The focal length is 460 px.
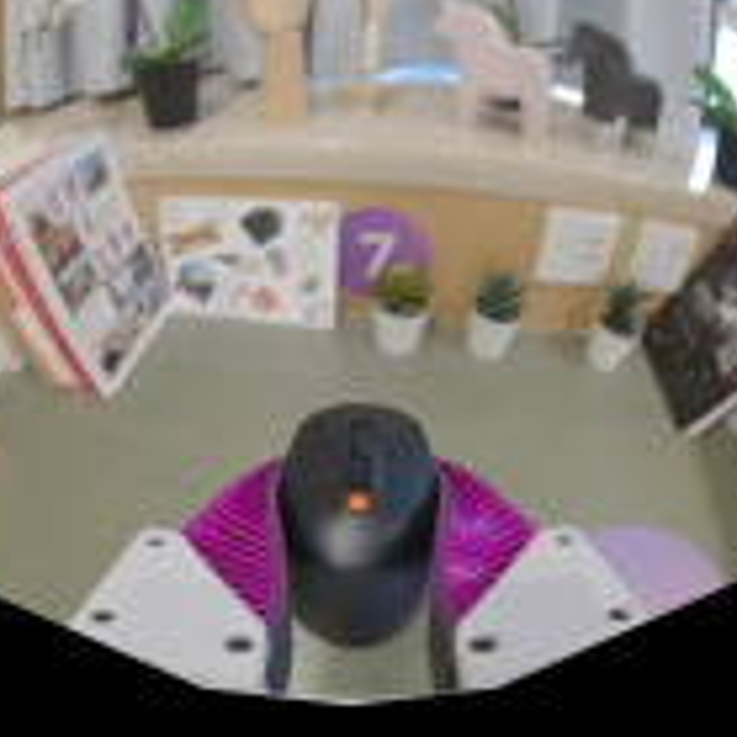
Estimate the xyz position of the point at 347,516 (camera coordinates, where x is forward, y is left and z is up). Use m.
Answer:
(0.121, 0.005, -0.041)

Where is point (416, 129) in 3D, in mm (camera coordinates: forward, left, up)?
(461, -55, 259)

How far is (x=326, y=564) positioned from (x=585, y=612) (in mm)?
70

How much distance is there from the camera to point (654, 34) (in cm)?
53.7

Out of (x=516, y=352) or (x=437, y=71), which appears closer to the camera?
(x=516, y=352)

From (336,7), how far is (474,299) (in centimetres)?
51.1

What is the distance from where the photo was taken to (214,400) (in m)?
0.460

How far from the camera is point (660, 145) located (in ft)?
1.658

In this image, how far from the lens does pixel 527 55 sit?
387 mm

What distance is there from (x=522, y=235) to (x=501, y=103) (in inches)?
10.12

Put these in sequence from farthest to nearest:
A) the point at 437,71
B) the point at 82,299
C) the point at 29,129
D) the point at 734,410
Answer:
the point at 437,71 > the point at 29,129 > the point at 734,410 > the point at 82,299

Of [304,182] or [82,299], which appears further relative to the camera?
[304,182]

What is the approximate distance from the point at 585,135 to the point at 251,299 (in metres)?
0.450

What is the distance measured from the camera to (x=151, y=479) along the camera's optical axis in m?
0.386

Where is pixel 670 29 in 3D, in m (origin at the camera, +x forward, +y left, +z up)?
(0.529, -0.574, 0.578)

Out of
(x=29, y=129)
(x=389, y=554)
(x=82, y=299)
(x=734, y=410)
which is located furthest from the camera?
(x=29, y=129)

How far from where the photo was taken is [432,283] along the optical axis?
20.44 inches

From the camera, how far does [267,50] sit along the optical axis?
39.9 centimetres

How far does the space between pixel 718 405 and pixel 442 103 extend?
53.2 centimetres

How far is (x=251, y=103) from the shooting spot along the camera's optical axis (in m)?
0.548

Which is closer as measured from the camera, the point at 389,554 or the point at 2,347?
the point at 389,554

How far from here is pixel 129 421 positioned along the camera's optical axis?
16.96 inches

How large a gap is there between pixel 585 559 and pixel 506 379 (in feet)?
1.368
